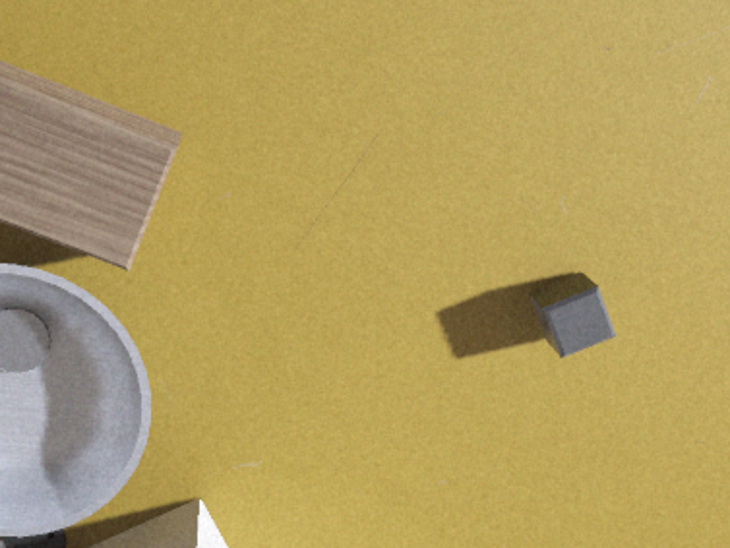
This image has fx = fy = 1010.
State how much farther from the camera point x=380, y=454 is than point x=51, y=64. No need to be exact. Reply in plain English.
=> My estimate is 5 centimetres.
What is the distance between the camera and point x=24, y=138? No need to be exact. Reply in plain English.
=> The camera is 28 centimetres from point x=24, y=138.
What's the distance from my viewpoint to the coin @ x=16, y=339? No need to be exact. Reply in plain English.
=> 32 centimetres, roughly.
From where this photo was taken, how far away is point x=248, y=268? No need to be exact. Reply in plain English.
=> Somewhere near 33 centimetres.
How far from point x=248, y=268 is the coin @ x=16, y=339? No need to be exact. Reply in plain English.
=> I'd say 8 centimetres.
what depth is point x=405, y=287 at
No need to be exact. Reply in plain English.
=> Close to 34 centimetres.
